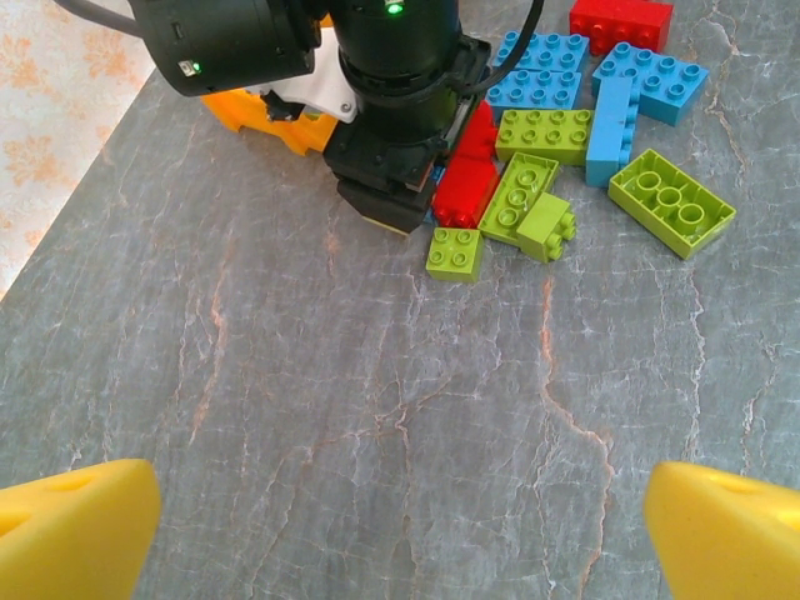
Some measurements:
Question: If the robot's rightward approach in the camera view was meant to end in line with the lime green brick seen at column 551, row 134, which error did it make, overshot or stopped short?
Answer: stopped short

Question: Is the lime green brick seen at column 551, row 134 most distant from the left or right edge of the photo?
Answer: left

Question: Suppose the red lego brick seen at column 634, row 21 and a cup placed at the exact middle of the image trade positions. Which way does the red lego brick seen at column 634, row 21 travel, left or right?
Answer: left

